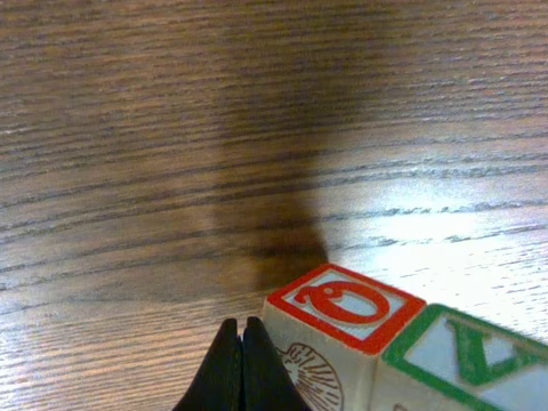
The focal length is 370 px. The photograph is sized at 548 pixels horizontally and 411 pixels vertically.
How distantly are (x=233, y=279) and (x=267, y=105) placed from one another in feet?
0.161

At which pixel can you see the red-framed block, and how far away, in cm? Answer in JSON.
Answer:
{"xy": [343, 308], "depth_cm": 8.9}

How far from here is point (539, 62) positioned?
0.111m

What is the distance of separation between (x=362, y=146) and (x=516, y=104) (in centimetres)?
4.9

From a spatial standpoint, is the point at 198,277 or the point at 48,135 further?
the point at 198,277

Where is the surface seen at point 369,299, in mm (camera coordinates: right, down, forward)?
(23, 23, 93)

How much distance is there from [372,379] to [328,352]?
1.0 cm

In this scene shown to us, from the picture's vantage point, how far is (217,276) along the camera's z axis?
0.105 meters

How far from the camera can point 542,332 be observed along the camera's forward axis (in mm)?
148

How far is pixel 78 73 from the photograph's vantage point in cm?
8.1

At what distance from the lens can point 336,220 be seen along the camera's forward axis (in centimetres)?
10.9

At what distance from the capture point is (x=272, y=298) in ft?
0.303

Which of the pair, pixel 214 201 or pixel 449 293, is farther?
pixel 449 293

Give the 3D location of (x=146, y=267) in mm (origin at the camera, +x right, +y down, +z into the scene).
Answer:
(-35, 17, 99)

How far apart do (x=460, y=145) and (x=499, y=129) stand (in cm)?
1.3

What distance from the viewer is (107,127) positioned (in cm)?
8.6

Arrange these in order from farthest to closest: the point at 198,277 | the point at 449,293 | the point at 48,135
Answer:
1. the point at 449,293
2. the point at 198,277
3. the point at 48,135

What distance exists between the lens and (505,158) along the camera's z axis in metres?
0.118

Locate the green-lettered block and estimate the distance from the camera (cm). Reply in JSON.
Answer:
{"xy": [474, 360], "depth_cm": 7.5}
